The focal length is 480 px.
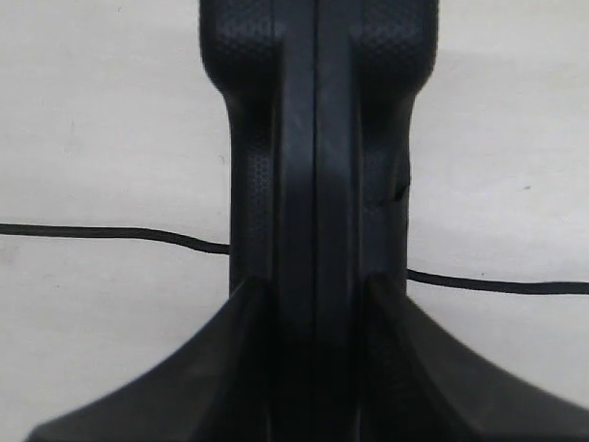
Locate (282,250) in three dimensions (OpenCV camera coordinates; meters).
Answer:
(-0.002, 0.006, 0.103)

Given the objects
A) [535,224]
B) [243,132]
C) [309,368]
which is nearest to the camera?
[309,368]

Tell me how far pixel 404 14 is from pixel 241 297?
72mm

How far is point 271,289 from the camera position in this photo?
10.7cm

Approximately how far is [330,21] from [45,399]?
1.161ft

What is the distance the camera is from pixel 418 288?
0.32m

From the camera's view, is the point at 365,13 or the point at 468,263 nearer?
the point at 365,13

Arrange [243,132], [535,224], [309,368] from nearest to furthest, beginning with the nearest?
[309,368]
[243,132]
[535,224]

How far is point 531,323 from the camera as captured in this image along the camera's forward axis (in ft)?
1.03

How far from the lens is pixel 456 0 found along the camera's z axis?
1.056ft

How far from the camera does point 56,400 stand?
351mm

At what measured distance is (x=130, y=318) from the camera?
0.34m

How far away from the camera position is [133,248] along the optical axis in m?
0.34

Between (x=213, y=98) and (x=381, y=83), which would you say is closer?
(x=381, y=83)

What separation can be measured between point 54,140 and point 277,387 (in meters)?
0.32

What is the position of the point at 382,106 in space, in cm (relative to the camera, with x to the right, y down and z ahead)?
(2.2, -2.8, 11.7)

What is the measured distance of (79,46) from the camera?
1.151 ft

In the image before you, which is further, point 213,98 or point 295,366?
point 213,98

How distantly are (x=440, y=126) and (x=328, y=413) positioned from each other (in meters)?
0.26

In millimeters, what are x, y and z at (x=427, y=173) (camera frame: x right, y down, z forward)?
(90, -32, 324)

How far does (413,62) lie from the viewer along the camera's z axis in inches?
4.23

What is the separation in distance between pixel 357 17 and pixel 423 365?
7.3 centimetres

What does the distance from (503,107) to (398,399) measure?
289 millimetres
